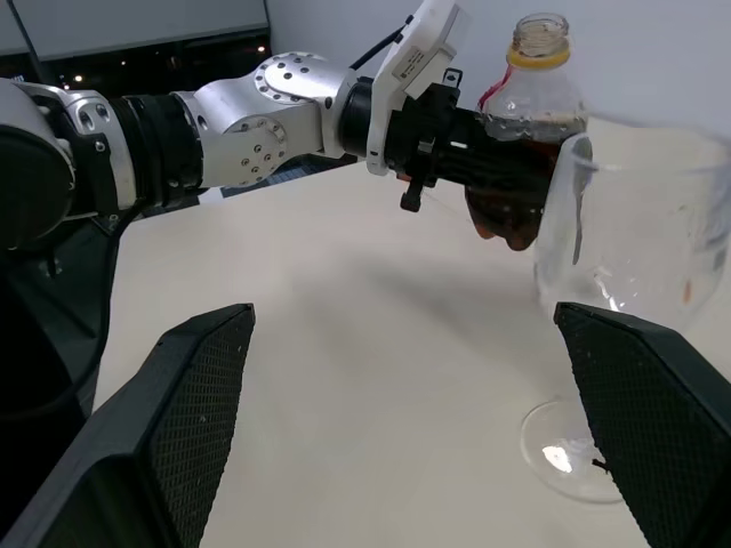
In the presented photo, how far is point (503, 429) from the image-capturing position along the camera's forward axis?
280 millimetres

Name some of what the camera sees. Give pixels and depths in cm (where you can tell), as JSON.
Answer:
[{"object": "glass", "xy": [621, 216]}, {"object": "bottle", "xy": [532, 101], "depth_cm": 25.3}]

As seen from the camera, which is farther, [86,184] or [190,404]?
[86,184]

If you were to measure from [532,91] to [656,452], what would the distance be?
0.232 m

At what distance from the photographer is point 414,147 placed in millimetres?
287

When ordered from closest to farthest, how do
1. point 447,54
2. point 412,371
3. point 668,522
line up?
point 668,522, point 447,54, point 412,371

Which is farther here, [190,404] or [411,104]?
[411,104]

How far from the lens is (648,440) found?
71 millimetres

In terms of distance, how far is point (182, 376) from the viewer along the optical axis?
0.218 ft

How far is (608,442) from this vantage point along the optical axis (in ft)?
0.270

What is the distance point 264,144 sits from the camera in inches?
11.76

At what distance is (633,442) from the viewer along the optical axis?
75 mm

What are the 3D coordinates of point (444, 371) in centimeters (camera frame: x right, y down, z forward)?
(6.4, 6.9, 32.7)

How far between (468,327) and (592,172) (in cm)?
21.6

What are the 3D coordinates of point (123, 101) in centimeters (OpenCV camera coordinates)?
(-13.7, -10.5, 26.3)

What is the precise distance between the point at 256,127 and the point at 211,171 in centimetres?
4.1

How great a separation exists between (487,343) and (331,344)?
0.122 metres

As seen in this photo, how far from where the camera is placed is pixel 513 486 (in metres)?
0.249
